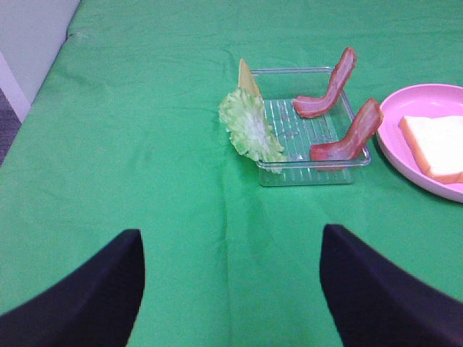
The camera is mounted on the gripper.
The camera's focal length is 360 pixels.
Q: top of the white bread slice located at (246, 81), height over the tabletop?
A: 7.2 centimetres
